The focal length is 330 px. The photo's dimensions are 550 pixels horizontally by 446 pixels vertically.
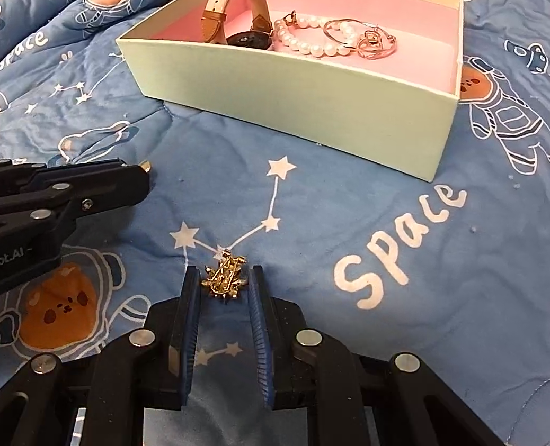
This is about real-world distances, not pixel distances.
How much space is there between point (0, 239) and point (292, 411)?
0.106m

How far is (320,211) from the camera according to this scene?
0.459 feet

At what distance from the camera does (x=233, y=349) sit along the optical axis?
113mm

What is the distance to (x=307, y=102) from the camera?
0.139 m

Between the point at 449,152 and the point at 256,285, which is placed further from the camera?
the point at 449,152

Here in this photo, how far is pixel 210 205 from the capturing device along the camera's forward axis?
0.148 metres

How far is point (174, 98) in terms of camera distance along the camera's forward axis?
0.604ft

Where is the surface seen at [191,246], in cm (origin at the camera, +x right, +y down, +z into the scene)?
(-3.6, 1.0, 13.8)

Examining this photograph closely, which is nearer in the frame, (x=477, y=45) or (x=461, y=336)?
(x=461, y=336)

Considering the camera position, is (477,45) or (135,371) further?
(477,45)

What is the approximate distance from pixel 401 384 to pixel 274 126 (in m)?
0.134

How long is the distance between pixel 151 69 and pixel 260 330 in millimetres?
160

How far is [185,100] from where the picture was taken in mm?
180

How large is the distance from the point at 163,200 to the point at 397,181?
0.112 m

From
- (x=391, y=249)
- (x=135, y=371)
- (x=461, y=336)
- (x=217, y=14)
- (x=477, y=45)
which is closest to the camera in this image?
(x=135, y=371)

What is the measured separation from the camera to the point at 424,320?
0.111 m

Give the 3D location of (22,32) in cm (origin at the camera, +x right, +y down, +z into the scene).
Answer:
(-27.1, -20.8, 23.0)

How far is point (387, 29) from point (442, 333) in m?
0.222

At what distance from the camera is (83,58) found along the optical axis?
0.242 metres

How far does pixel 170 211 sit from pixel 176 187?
0.015m

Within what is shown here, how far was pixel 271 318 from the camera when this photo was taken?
94 millimetres

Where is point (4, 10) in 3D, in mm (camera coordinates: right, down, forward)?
(-283, -226, 200)

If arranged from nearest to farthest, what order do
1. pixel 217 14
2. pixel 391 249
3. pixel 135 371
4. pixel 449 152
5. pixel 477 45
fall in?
pixel 135 371
pixel 391 249
pixel 449 152
pixel 217 14
pixel 477 45
